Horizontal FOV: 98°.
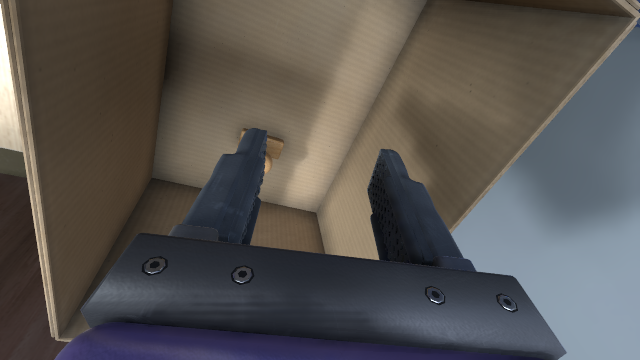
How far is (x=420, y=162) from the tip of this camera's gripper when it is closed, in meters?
0.165

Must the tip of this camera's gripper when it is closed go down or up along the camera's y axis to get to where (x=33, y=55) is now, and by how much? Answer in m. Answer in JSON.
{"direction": "up", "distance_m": 0.045}

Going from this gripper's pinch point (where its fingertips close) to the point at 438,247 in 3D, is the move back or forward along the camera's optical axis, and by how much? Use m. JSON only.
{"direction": "back", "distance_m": 0.062}

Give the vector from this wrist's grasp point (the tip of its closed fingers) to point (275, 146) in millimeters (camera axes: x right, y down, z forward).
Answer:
(-65, -39, 253)

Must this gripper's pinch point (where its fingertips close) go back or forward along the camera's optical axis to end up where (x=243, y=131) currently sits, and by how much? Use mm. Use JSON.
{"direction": "forward", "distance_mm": 233}

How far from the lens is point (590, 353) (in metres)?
0.278

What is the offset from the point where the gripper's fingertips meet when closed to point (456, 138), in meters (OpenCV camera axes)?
(0.120, -0.027, 0.094)

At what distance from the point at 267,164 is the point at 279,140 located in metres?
0.063

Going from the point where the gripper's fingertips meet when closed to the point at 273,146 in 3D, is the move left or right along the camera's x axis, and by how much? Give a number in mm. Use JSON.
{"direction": "left", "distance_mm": 67}

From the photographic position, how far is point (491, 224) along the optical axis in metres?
0.406

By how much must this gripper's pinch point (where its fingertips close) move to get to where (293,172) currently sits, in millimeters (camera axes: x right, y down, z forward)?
(-44, -2, 305)

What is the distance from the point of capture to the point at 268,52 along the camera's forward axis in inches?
13.77

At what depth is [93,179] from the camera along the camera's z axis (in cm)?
21.9

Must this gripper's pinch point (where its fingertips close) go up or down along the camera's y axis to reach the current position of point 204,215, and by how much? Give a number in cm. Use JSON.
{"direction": "down", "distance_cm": 2.1}

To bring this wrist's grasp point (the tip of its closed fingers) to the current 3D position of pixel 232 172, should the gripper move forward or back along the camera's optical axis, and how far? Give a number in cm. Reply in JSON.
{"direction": "back", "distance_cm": 4.8}

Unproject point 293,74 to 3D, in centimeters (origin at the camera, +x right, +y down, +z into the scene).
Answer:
(-3.5, -13.9, 37.0)

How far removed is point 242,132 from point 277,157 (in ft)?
0.204

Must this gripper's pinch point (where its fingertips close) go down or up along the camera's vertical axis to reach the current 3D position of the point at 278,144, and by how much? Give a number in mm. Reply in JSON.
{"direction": "up", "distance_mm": 41}

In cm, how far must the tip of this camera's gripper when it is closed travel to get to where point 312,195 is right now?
34.2
